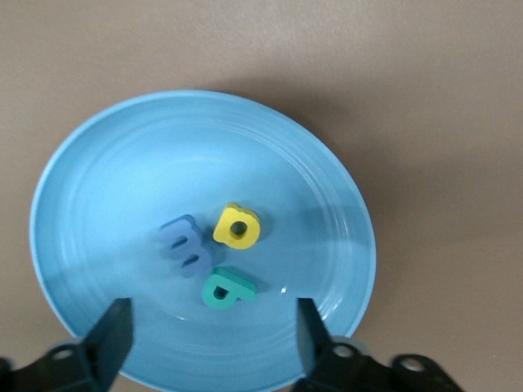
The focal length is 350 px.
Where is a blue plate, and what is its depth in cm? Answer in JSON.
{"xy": [126, 166], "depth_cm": 20.2}
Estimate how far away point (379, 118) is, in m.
0.189
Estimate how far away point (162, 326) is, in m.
0.233
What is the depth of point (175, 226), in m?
0.209
